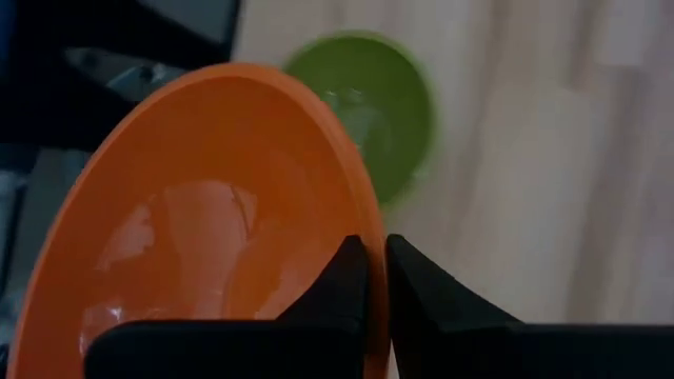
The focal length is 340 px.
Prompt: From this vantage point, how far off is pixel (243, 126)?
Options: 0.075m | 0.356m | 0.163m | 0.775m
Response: 0.163m

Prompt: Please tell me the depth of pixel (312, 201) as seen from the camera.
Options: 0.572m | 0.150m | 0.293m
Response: 0.150m

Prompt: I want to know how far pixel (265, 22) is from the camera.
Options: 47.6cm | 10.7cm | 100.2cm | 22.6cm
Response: 47.6cm

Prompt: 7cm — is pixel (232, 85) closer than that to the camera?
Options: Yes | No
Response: No

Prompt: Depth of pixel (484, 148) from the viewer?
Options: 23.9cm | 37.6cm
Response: 37.6cm

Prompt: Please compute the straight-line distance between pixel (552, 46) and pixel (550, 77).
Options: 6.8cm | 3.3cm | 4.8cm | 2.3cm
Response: 3.3cm

